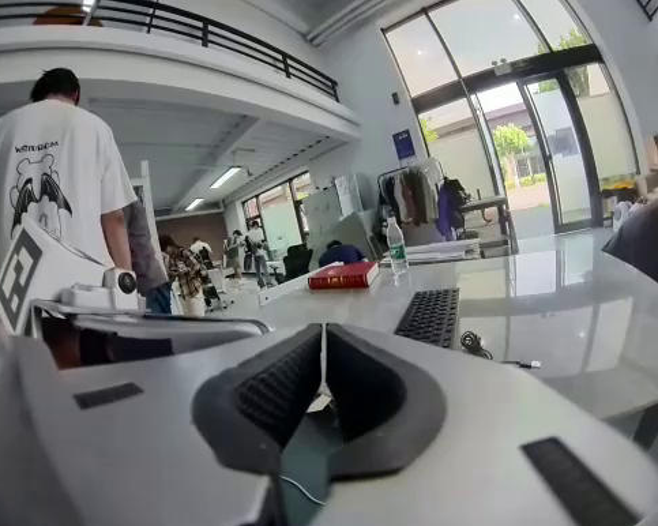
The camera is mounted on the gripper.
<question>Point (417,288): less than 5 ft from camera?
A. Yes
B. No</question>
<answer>A</answer>
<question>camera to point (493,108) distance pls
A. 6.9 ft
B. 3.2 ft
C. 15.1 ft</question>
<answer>A</answer>
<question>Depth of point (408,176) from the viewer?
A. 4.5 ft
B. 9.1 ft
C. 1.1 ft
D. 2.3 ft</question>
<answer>B</answer>
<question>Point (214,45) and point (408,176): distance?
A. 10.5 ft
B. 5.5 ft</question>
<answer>A</answer>
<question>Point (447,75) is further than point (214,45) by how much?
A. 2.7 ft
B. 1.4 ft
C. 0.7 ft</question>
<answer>A</answer>
